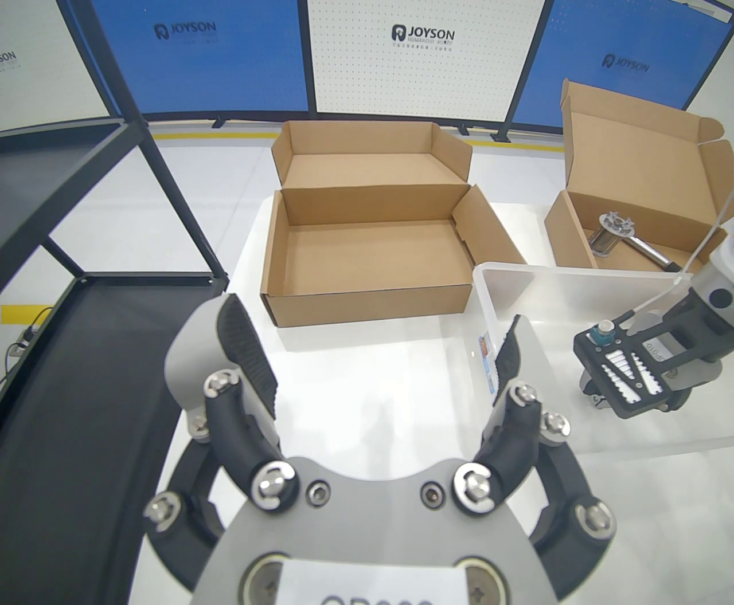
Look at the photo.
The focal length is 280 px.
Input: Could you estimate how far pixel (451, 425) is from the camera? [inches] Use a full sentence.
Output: The camera's distance to pixel (451, 425) comes out to 11.3 in.
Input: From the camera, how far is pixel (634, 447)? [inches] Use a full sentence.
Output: Pixel (634, 447) lies at roughly 10.8 in from the camera.
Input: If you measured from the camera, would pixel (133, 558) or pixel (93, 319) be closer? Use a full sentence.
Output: Between pixel (133, 558) and pixel (93, 319), the one closer to the camera is pixel (133, 558).
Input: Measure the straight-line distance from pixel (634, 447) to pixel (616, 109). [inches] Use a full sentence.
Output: Pixel (616, 109) lies at a distance from pixel (634, 447) of about 24.3 in.
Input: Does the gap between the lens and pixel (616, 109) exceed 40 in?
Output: no
